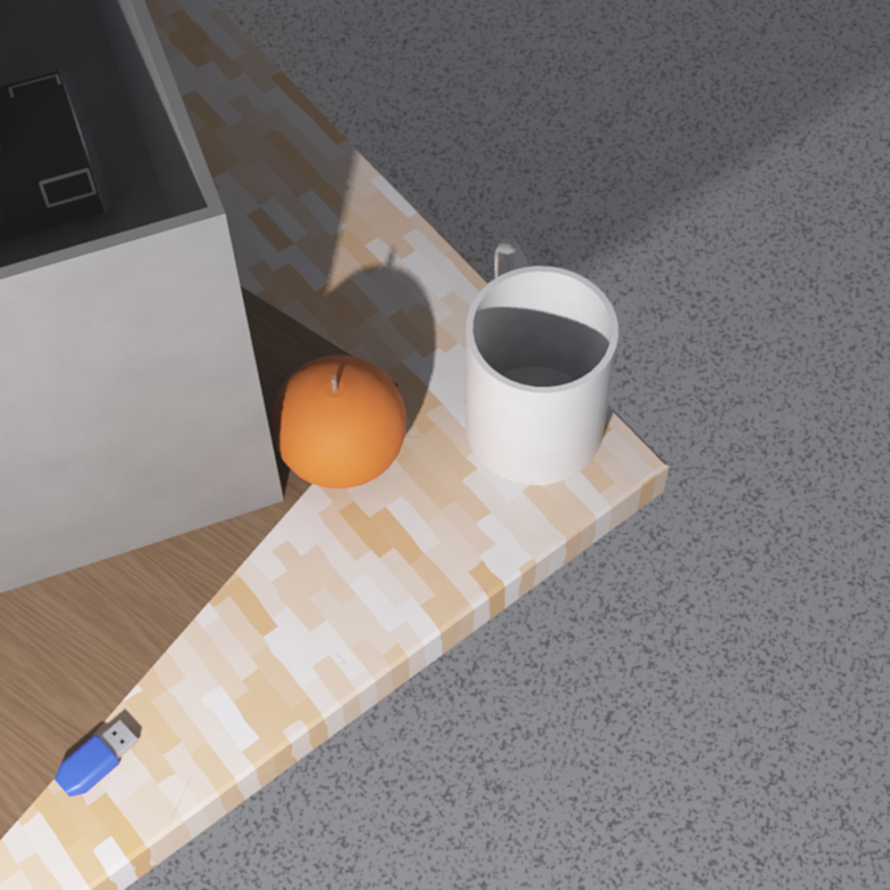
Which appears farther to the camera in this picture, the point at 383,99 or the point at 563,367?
the point at 383,99

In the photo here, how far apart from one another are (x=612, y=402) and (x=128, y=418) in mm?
1193

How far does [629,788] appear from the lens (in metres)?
1.60

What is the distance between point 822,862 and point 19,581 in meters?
1.04

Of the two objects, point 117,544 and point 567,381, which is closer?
point 117,544

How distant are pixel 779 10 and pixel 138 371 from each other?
1.66 m

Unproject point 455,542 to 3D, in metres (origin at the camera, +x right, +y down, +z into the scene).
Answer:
(0.005, 0.045, 0.759)

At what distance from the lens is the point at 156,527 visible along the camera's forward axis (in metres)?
0.75

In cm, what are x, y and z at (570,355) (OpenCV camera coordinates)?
(6.1, -4.3, 78.3)

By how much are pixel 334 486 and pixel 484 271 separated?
1.18 m

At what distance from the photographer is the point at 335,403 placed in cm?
72.9

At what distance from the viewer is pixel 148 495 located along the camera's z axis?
72.2 centimetres

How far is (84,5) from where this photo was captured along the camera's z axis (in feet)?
3.03

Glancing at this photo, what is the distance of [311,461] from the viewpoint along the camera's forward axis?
0.73 metres

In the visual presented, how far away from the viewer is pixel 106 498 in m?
0.71

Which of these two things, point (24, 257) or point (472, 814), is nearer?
point (24, 257)

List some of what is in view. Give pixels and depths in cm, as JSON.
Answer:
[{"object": "plug", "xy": [94, 760], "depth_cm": 69.7}]

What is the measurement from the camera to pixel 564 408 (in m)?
0.71
